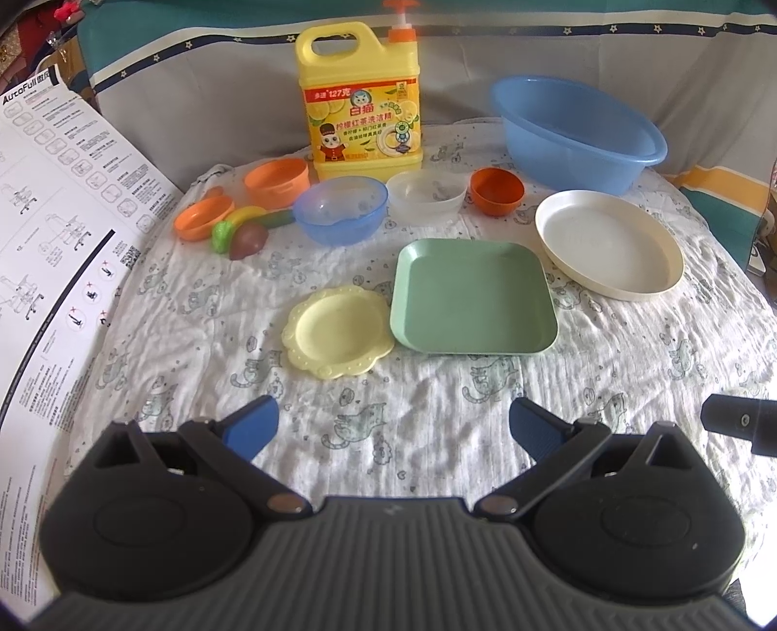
<question>Would the yellow plate at x=335, y=334 make it through a 5 centimetres-wide passage? Return a boolean.</question>
<answer>false</answer>
<question>What's the length of the vector from the blue bowl at x=592, y=150 to the yellow detergent jug at x=360, y=92 (centimeters)? Say it as you would aloud.</question>
<answer>twenty-eight centimetres</answer>
<question>Seen from the camera, which is farther off, the blue bowl at x=592, y=150 or the orange bowl at x=498, y=191?</question>
<answer>the orange bowl</answer>
<question>Please determine how far apart the yellow plate at x=335, y=334 and the orange bowl at x=498, y=191 are. In centimeters, please. Say it as you would aloud.</question>
<answer>twenty-seven centimetres</answer>
<question>What's the camera's distance to the yellow plate at x=335, y=334 (centimeters)? Say it as you would aloud.</question>
<answer>thirty-one centimetres</answer>
